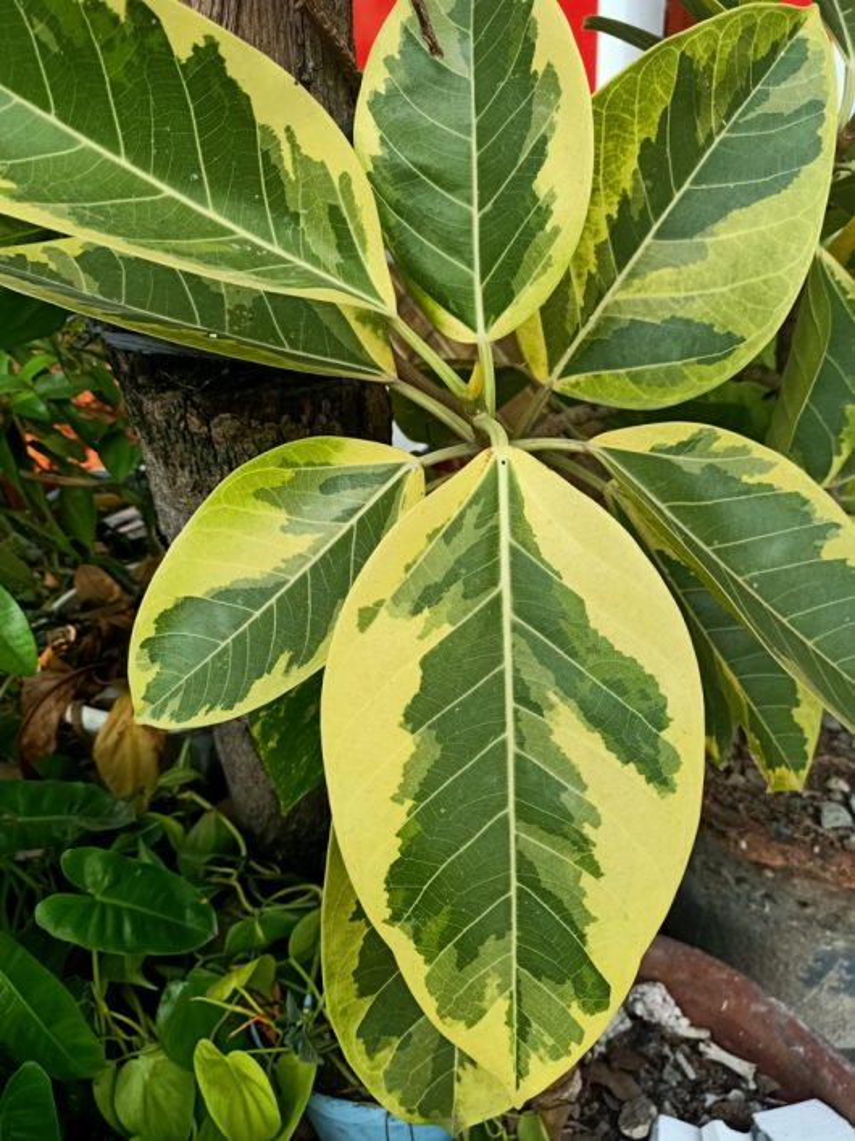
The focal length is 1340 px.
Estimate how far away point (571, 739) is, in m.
0.33
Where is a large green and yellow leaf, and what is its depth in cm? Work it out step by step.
Location: (515, 762)
Endpoints: (505, 447), (525, 1096)
Size in the image = sqrt((525 - 505)^2 + (1096 - 447)^2) = 649 px
Real size ≈ 16.1 cm
Distance from the camera = focal length * real size / size in the image = 1340 * 16.1 / 649 = 33.2 cm
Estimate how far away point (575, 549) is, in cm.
33.6
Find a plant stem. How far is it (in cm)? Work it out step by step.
Location: (431, 357)
Endpoints: (394, 318), (467, 396)
Size in the image = sqrt((467 - 394)^2 + (396 - 318)^2) = 107 px
Real size ≈ 3.0 cm
Distance from the camera = focal length * real size / size in the image = 1340 * 3.0 / 107 = 37.6 cm
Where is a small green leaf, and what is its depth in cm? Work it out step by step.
Location: (126, 907)
Endpoints: (44, 899), (215, 923)
Size in the image = sqrt((215 - 44)^2 + (923 - 899)^2) = 173 px
Real size ≈ 6.5 cm
Distance from the camera = focal length * real size / size in the image = 1340 * 6.5 / 173 = 50.3 cm
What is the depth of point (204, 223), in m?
0.34
